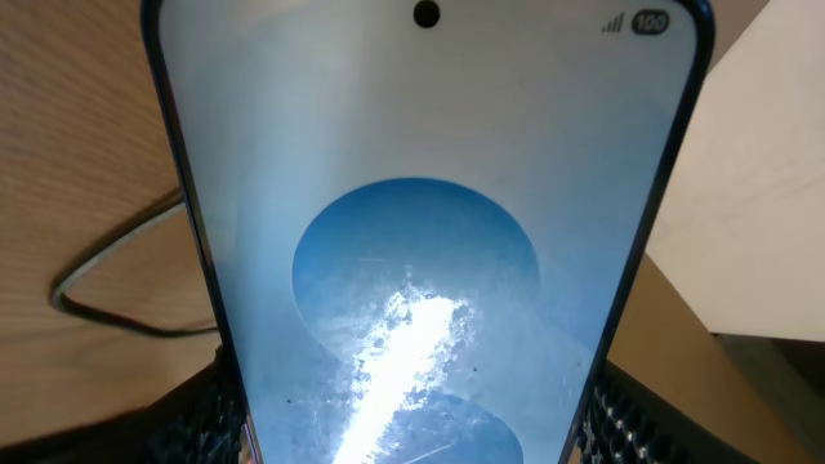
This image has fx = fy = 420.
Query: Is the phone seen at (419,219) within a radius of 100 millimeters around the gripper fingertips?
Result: Yep
